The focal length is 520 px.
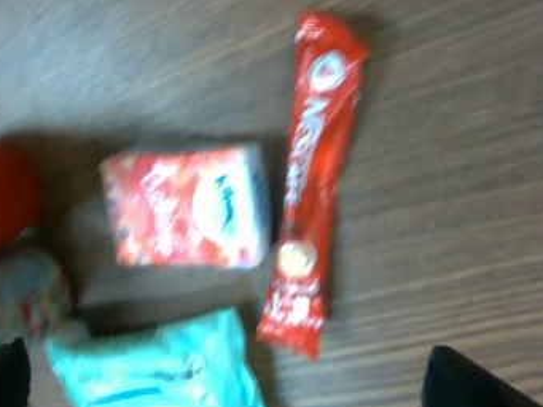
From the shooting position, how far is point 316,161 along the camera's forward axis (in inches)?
8.66

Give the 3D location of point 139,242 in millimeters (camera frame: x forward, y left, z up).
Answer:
(243, 63, -19)

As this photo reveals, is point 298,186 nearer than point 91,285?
Yes

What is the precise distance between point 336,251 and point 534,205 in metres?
0.083

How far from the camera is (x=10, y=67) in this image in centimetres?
26.9

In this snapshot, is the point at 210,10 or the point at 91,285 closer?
the point at 210,10

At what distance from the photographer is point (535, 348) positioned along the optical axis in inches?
9.16

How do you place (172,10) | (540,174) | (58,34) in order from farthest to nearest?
(58,34)
(172,10)
(540,174)

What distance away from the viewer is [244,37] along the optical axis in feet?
0.745

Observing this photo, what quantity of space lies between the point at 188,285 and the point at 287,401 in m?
0.081

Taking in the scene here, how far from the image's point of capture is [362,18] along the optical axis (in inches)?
8.33

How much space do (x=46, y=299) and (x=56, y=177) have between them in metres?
0.068

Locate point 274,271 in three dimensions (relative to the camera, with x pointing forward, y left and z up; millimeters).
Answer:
(239, -1, -31)

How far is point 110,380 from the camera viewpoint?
275 mm

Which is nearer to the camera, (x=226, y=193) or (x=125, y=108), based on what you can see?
(x=226, y=193)

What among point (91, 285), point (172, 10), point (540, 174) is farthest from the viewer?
point (91, 285)

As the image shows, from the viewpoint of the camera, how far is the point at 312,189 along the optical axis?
22.5 centimetres

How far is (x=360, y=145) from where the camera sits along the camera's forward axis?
227mm

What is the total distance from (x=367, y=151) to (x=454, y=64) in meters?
0.049

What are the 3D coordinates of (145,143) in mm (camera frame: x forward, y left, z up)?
(258, 64, 30)

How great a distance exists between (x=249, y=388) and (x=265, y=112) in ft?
0.453

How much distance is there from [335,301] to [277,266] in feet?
0.121

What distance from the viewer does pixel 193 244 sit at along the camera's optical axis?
0.234 meters
